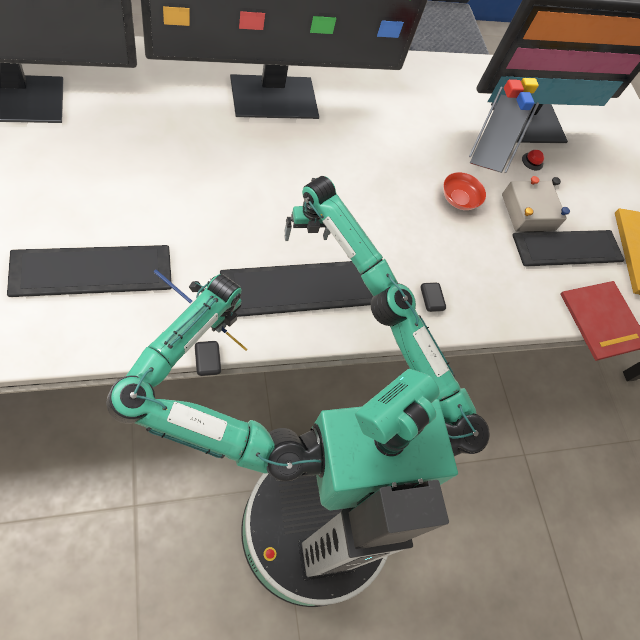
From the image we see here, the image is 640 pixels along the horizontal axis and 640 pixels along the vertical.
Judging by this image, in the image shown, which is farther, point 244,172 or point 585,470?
point 585,470

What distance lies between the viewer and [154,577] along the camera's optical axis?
2.32 meters

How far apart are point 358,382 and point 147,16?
176.6 centimetres

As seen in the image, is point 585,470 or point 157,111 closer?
point 157,111

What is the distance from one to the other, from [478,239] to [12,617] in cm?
228.5

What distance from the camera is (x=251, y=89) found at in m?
2.54

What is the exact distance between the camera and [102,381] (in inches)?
75.37

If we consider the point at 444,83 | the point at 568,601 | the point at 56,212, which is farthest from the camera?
the point at 444,83

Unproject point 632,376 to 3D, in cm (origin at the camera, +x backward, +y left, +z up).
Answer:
(-312.0, -164.3, -29.7)

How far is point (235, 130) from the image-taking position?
243.8 centimetres

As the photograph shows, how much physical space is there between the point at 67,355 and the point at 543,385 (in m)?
2.29

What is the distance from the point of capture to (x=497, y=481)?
2.77 m

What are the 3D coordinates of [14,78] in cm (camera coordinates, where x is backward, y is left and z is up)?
(-225.8, 116.3, 91.9)

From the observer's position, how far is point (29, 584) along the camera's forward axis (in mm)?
2232

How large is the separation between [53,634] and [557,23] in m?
2.96

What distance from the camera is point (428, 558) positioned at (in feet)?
8.38

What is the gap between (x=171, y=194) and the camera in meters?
2.23

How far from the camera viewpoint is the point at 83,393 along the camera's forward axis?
259.3 centimetres

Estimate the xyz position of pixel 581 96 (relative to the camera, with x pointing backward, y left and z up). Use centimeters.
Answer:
(-264.8, -116.7, 99.7)

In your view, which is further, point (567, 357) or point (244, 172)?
point (567, 357)

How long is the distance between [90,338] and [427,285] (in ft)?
3.95

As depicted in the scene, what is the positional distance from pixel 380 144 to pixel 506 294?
2.759 feet

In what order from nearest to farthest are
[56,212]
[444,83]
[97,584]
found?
[56,212] → [97,584] → [444,83]
